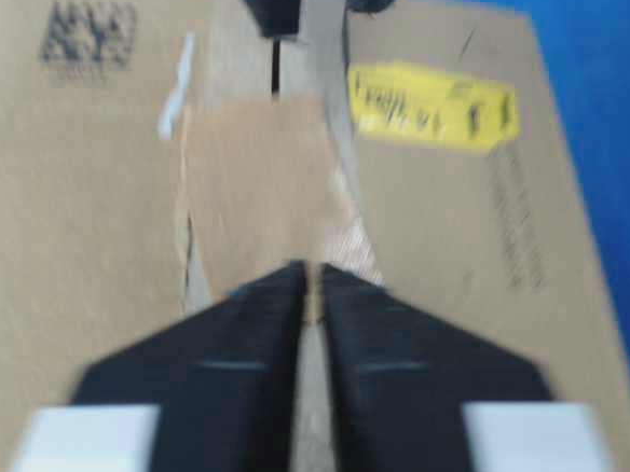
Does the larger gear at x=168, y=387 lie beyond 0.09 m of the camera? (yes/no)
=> Not in frame.
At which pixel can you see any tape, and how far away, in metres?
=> x=255, y=191, 0.214 m
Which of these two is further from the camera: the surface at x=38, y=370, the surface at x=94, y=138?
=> The surface at x=94, y=138.
